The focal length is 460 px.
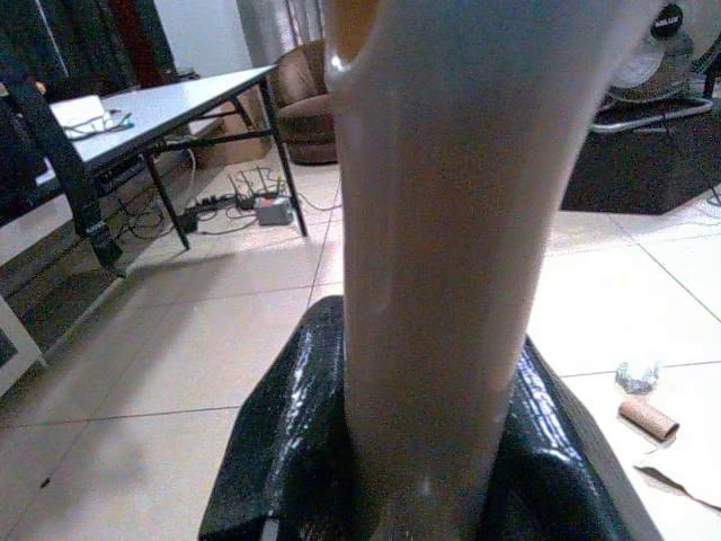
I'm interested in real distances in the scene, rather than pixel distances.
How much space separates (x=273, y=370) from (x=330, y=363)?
11mm

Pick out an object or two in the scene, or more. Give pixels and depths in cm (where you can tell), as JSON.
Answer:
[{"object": "crumpled wad", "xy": [638, 374], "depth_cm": 93.3}, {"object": "cardboard tube", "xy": [650, 416], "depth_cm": 84.2}, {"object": "handle", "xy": [451, 249]}]

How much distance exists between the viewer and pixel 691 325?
40.39 inches

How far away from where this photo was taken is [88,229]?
63.0 centimetres

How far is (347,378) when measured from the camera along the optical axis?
2.43 inches

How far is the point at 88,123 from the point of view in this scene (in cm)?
94.3

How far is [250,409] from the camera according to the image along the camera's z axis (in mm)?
64

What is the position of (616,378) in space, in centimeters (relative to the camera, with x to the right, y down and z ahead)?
(52.2, 22.1, 94.1)

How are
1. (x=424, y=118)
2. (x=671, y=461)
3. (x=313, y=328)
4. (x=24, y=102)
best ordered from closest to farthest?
(x=424, y=118) < (x=313, y=328) < (x=24, y=102) < (x=671, y=461)

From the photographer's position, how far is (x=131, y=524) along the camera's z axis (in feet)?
2.662

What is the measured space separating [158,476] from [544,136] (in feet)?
3.371

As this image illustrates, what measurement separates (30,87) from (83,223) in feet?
0.581

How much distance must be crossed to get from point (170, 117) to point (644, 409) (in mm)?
1094

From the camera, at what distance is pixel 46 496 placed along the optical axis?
888 mm

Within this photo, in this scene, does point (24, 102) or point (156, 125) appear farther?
point (156, 125)

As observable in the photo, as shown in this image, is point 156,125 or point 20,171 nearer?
point 20,171

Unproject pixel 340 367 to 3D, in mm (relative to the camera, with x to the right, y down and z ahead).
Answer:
(-3, 13, 62)

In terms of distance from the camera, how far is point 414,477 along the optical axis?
5.7 cm
